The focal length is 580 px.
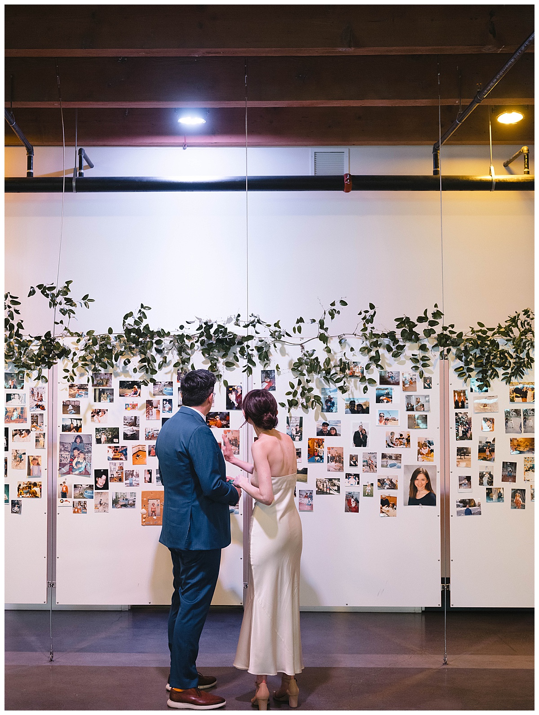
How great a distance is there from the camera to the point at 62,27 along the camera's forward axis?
3.77 m

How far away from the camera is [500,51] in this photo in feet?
12.6

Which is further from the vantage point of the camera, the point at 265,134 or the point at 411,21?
the point at 265,134

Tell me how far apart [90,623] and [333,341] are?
2.98 metres

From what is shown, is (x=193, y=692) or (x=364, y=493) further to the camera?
(x=364, y=493)

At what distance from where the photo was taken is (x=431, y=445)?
446cm

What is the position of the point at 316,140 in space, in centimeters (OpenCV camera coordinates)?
(44, -203, 540)

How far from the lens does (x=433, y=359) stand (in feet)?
14.8

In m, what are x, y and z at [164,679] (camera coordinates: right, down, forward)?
(-0.66, 2.03, 3.64)

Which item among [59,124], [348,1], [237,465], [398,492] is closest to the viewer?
[348,1]

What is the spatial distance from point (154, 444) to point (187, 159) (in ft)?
9.15

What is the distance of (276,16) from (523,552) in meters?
4.19

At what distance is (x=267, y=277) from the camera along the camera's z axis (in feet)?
17.9

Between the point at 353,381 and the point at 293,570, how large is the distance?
5.42 feet

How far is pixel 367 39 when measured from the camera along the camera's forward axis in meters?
3.76

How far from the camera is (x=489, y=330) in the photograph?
15.1 ft

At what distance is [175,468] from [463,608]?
10.7 feet

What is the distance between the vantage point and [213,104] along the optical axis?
15.5ft

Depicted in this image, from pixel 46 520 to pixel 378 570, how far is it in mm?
2579

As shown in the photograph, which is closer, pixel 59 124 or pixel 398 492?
pixel 398 492

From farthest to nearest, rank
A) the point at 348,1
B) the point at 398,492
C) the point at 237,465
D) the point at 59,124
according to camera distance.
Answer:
1. the point at 59,124
2. the point at 398,492
3. the point at 237,465
4. the point at 348,1

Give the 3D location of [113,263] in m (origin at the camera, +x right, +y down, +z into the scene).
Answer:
(-1.48, -0.89, 5.47)

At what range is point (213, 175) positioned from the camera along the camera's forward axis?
5.47 meters
